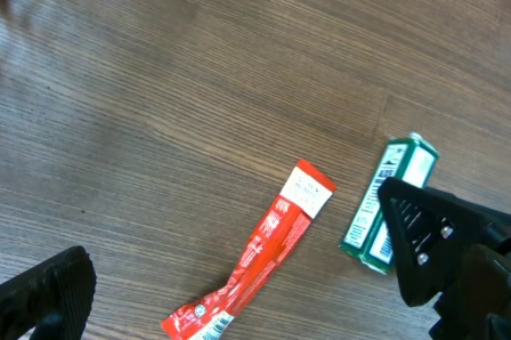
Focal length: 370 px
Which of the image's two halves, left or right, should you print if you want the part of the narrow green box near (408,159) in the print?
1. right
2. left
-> 1
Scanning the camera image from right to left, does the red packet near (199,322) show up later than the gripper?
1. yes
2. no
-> 1
